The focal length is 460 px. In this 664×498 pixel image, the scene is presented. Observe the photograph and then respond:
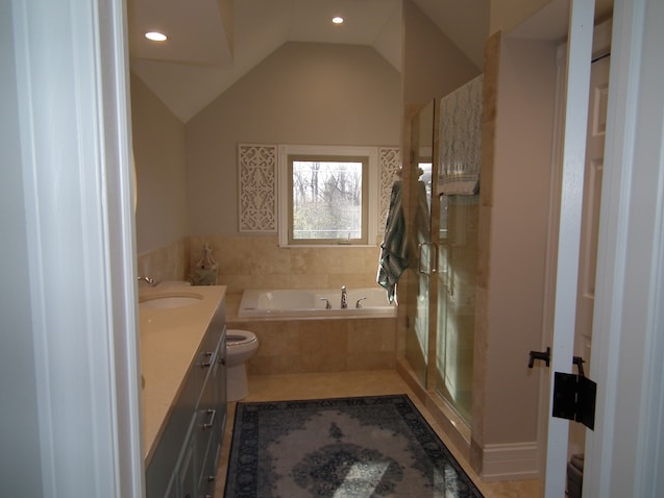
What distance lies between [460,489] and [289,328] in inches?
73.8

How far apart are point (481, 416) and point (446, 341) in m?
0.73

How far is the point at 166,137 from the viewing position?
3.73 meters

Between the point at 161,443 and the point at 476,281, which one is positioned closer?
the point at 161,443

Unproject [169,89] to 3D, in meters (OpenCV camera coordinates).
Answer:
(-1.21, -1.20, 3.41)

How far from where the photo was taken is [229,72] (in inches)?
161

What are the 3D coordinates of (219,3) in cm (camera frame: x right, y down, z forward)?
(-47, -102, 189)

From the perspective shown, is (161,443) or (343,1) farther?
(343,1)

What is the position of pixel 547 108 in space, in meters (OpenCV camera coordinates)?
(1.00, -0.65, 2.12)

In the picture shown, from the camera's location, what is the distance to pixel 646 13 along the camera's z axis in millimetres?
744

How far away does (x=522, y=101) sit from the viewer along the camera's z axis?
2106mm

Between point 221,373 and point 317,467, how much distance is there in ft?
2.36

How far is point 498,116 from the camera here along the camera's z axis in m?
2.10

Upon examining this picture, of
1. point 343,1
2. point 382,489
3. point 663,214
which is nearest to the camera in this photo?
point 663,214

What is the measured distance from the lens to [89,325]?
0.56m

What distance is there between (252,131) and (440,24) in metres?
2.09

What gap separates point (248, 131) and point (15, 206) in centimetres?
431

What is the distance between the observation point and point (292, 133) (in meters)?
4.73

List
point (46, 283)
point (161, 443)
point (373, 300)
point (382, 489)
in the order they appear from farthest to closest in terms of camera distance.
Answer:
point (373, 300)
point (382, 489)
point (161, 443)
point (46, 283)

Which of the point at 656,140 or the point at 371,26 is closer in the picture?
the point at 656,140

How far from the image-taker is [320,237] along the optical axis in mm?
4895

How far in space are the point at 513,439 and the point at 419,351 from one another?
120 cm

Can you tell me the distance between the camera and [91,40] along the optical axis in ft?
1.75
